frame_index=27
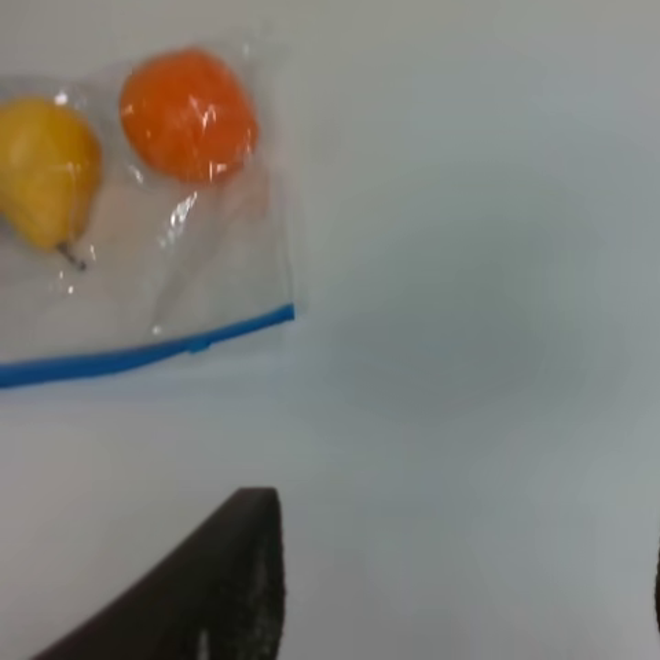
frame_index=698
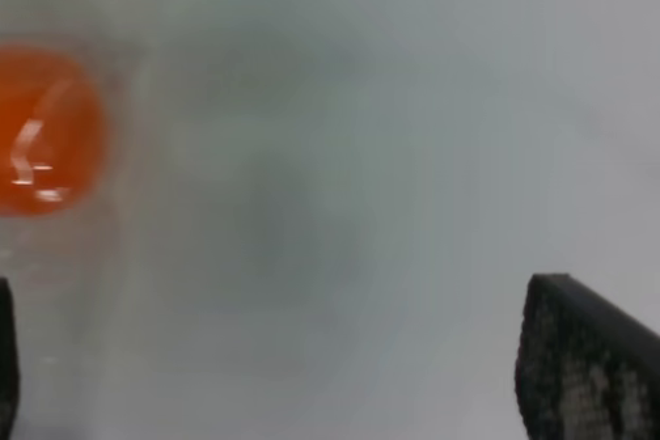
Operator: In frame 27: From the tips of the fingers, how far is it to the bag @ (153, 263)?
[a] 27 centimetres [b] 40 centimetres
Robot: [b]
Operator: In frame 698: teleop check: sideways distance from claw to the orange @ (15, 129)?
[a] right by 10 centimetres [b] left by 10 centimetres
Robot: [b]
